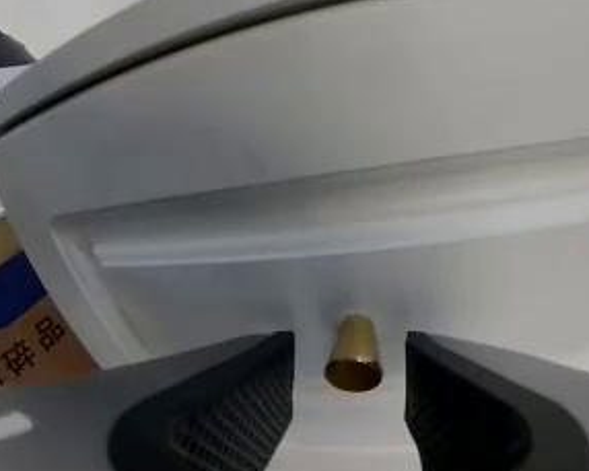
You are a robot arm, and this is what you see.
**Question:** From the camera, how far is the brass knob (inches)?
**Answer:** 3.9

